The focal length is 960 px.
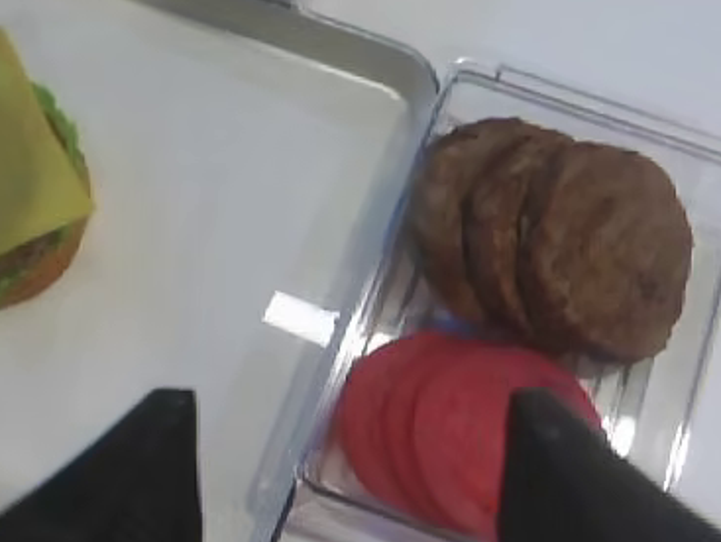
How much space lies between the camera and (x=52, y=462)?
0.389 metres

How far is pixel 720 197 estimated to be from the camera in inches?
15.91

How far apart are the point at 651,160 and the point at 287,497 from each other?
0.204 meters

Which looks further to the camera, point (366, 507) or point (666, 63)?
point (666, 63)

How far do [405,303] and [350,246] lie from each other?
3.7 centimetres

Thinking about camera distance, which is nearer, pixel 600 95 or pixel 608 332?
pixel 608 332

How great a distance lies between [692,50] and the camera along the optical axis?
0.469 meters

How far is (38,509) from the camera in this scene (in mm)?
85

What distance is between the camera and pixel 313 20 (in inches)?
17.35

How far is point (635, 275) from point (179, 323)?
193 millimetres

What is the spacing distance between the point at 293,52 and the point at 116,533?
0.392 meters

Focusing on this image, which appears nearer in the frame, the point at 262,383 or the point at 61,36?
the point at 262,383

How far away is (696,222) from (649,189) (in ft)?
0.096

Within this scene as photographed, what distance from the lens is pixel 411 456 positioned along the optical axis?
1.190 feet

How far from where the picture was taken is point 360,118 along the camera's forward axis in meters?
0.446

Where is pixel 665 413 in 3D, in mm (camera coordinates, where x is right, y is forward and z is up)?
(129, 410, -61)

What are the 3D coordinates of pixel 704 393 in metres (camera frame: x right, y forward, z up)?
(0.148, 0.415, -0.053)

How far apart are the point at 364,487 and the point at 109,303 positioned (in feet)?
0.443

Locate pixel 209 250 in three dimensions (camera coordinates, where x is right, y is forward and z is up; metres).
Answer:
(-0.067, 0.422, 0.009)

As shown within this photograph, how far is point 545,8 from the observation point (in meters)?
0.473

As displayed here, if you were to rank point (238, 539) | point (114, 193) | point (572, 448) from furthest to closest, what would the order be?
point (114, 193), point (238, 539), point (572, 448)

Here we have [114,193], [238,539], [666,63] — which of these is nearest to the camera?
[238,539]

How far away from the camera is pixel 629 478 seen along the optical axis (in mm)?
94
